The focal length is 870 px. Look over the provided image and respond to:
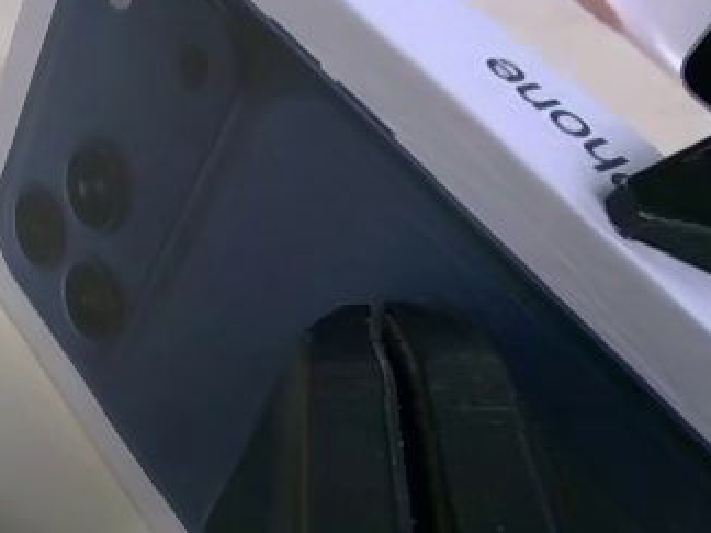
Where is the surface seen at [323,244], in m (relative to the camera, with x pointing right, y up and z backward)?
(-0.004, 0.003, -0.108)

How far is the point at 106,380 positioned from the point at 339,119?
2.46 inches

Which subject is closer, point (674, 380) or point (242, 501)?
point (242, 501)

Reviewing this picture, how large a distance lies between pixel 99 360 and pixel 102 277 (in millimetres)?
14

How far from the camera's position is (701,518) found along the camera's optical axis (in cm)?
8.6

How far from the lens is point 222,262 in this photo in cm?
12.1

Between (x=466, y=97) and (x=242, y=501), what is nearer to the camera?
(x=242, y=501)

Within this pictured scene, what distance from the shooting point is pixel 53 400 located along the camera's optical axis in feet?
0.458

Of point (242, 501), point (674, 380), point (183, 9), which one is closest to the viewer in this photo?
point (242, 501)

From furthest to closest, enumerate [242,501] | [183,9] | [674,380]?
1. [183,9]
2. [674,380]
3. [242,501]

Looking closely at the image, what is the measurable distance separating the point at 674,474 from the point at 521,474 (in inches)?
1.15

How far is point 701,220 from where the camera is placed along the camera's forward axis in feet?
0.313

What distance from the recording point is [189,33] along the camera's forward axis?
118 mm

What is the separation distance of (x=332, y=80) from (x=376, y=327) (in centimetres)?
3.3

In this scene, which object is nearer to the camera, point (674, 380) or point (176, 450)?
point (674, 380)

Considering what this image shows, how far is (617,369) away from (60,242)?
0.303ft

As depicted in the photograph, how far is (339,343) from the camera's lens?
0.269 feet

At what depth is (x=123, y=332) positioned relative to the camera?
0.136 meters

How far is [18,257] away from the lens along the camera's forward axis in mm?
146

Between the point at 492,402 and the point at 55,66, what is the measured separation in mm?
95

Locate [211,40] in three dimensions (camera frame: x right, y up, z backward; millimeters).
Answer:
(-20, 31, -116)

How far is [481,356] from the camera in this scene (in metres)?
0.083

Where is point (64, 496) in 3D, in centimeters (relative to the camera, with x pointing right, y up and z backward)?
(-4.4, -3.5, -12.7)
